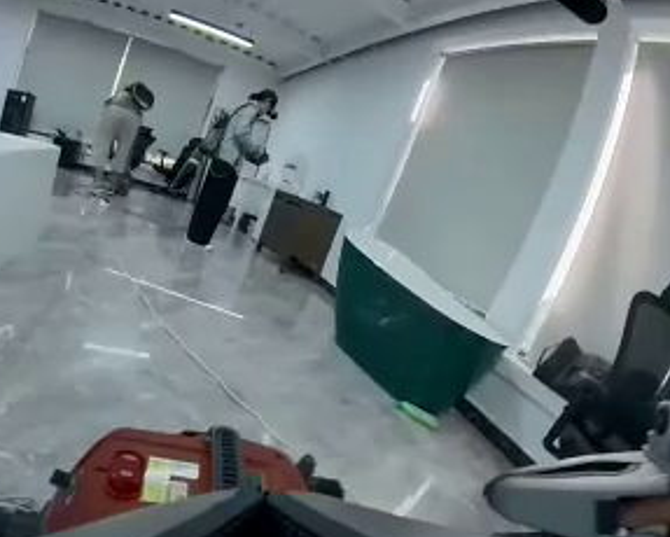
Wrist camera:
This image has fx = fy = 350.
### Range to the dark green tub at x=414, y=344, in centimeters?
175.6

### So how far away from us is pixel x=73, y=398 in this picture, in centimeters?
79.0

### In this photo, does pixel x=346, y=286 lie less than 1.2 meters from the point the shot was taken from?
No

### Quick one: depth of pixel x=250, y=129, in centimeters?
288.6

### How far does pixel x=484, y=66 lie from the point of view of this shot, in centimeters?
281.4

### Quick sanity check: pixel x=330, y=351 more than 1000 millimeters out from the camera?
Yes

